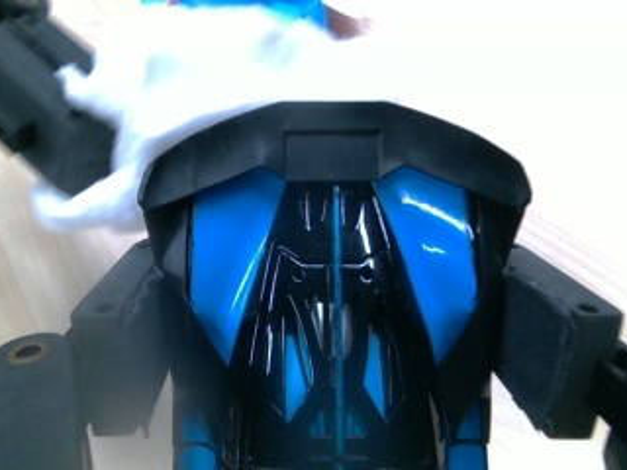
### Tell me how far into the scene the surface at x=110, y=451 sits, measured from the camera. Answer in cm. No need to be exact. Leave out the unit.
15

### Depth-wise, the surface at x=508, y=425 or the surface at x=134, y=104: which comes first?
surface at x=134, y=104

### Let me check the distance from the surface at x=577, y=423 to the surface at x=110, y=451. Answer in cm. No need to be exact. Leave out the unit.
15

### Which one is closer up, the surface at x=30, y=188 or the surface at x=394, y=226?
surface at x=394, y=226

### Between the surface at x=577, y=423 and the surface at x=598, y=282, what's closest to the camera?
surface at x=577, y=423

